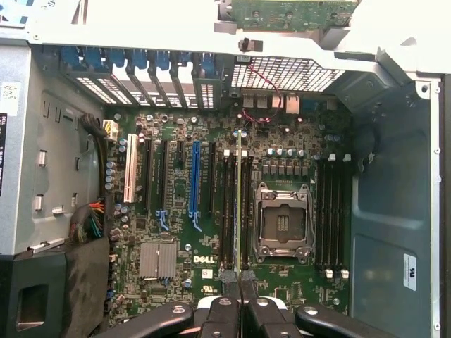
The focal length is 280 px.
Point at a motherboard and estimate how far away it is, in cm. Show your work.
Location: (226, 196)
Edges: (114, 215), (349, 207)
Size in pixels = sqrt((349 - 114)^2 + (215 - 207)^2) = 235 px
Physical size ≈ 30.5 cm
Distance = focal length * physical size / size in pixels = 280 * 30.5 / 235 = 36.3 cm
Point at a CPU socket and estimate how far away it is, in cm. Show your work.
Location: (284, 227)
Edges: (282, 256), (284, 190)
Size in pixels = sqrt((284 - 282)^2 + (256 - 190)^2) = 66 px
Physical size ≈ 8.4 cm
Distance = focal length * physical size / size in pixels = 280 * 8.4 / 66 = 35.6 cm
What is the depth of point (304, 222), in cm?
36.2
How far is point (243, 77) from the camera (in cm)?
30.5
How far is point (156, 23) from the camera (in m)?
0.387
